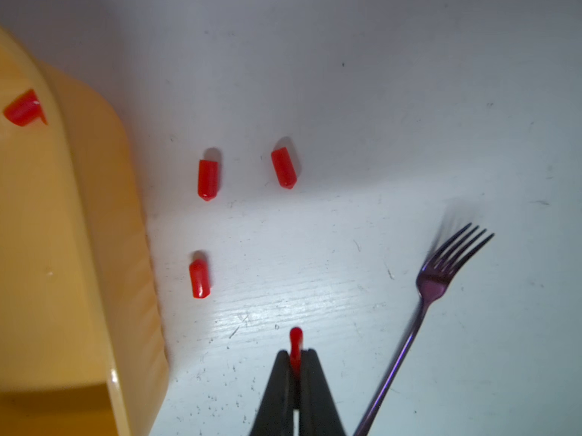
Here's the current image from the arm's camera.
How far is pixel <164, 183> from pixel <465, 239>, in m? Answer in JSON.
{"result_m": 0.212}
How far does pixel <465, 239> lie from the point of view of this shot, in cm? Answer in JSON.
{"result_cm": 17.9}
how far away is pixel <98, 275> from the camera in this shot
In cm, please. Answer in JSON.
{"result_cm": 11.1}
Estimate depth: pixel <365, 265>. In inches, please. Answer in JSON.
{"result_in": 7.2}
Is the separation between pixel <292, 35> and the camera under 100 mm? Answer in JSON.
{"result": false}
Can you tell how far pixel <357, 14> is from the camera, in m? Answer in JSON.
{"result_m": 0.157}
